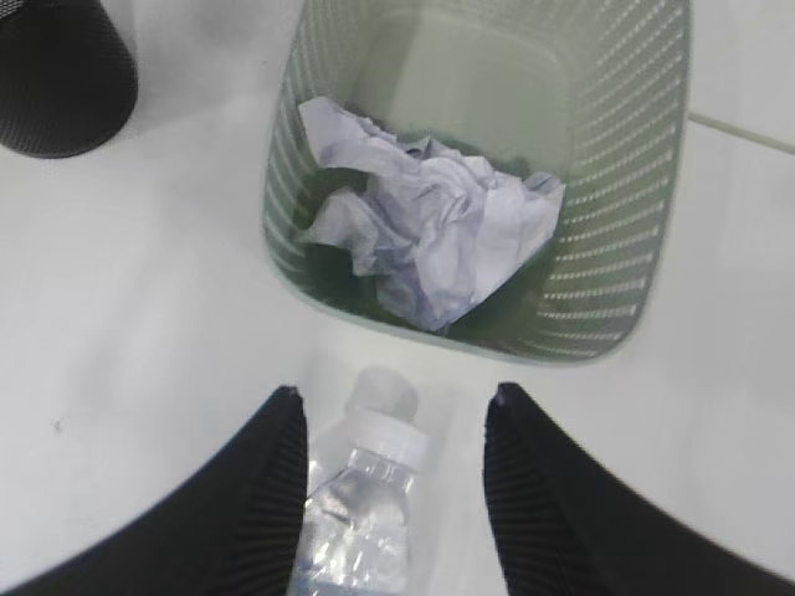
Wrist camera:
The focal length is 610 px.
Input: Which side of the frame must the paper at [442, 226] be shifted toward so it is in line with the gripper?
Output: left
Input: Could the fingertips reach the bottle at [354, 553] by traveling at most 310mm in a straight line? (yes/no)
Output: yes
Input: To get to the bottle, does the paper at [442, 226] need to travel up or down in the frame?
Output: down
